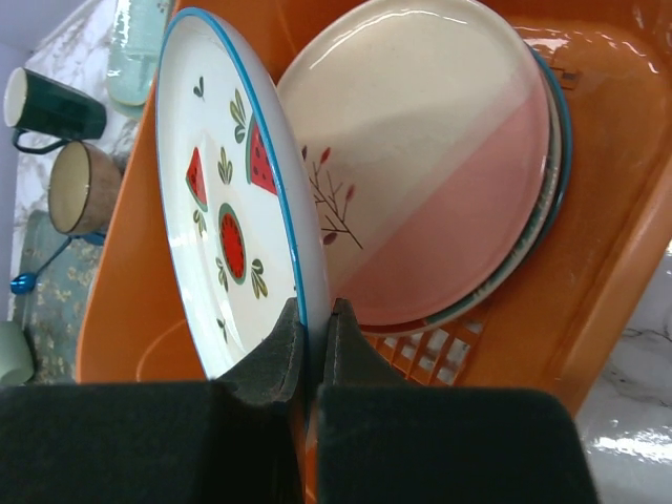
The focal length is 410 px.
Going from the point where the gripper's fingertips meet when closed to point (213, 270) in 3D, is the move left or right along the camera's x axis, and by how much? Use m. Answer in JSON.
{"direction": "left", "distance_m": 0.070}

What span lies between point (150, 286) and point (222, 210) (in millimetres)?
131

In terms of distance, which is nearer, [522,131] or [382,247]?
[522,131]

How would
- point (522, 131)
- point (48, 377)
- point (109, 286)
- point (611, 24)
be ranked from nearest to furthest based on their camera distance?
1. point (522, 131)
2. point (611, 24)
3. point (109, 286)
4. point (48, 377)

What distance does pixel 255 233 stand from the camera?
181mm

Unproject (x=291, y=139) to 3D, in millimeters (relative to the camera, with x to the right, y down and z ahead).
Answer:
(-13, -32, 114)

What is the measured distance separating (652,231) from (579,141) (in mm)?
89

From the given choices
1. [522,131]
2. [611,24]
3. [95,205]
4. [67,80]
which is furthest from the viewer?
[67,80]

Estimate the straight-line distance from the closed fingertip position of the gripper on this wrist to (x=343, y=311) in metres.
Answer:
0.024

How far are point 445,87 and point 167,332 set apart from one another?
274 millimetres

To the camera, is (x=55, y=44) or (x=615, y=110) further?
(x=55, y=44)

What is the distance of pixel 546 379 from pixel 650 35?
198 millimetres

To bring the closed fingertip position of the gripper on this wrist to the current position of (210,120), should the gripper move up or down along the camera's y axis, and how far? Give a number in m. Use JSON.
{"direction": "up", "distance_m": 0.085}

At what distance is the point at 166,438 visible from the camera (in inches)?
1.23

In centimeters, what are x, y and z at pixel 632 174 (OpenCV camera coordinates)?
(16.7, -4.5, 23.2)

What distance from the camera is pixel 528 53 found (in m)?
0.207

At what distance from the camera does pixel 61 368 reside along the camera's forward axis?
66.3 centimetres

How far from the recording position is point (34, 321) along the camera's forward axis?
74.4 centimetres

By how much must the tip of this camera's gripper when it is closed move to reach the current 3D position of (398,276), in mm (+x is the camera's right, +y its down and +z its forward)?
(42, -6, 102)

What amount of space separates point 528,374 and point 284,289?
17.7 cm

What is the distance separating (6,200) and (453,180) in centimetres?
100.4

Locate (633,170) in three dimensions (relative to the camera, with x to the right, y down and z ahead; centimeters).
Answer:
(16.7, -4.7, 23.1)

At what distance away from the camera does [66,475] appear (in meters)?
0.030

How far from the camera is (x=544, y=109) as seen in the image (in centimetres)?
20.4

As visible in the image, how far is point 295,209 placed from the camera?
0.363 feet

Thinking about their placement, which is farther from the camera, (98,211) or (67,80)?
(67,80)

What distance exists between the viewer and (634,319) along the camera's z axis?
23.7 cm
